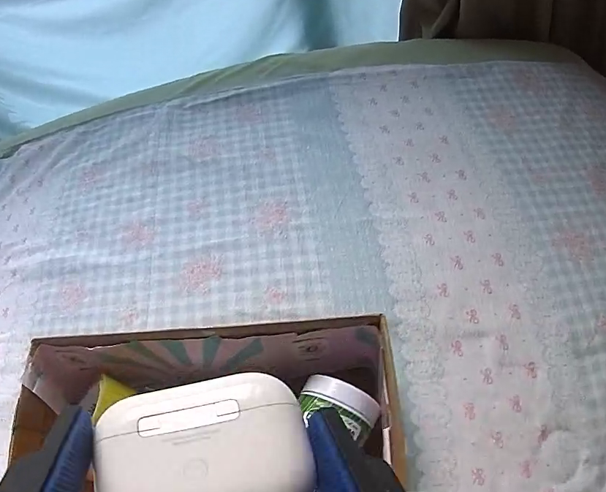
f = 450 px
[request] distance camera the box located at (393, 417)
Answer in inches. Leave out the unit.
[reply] 11.3
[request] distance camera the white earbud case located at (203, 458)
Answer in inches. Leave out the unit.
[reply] 3.5
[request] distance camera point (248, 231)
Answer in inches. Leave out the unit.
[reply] 19.9
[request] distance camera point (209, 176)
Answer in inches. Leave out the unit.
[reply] 22.2
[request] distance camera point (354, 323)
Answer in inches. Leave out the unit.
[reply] 13.1
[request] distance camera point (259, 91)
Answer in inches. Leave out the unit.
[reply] 25.9
